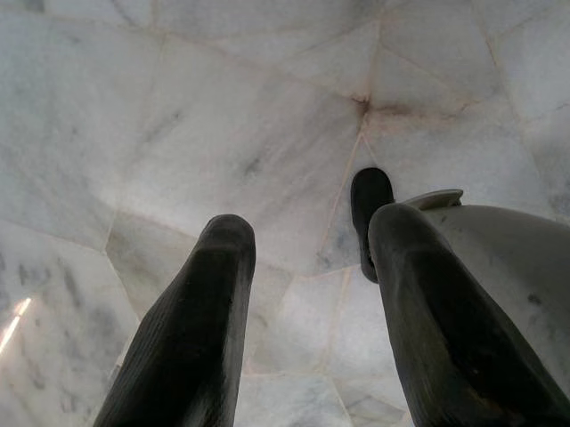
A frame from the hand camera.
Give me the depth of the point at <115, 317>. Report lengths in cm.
Around 70.6 cm

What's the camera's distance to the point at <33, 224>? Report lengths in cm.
Around 69.3 cm

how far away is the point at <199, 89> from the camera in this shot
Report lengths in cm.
Around 63.3 cm

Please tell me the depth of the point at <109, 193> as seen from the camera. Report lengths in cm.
Around 67.3 cm

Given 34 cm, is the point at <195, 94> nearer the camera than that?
No

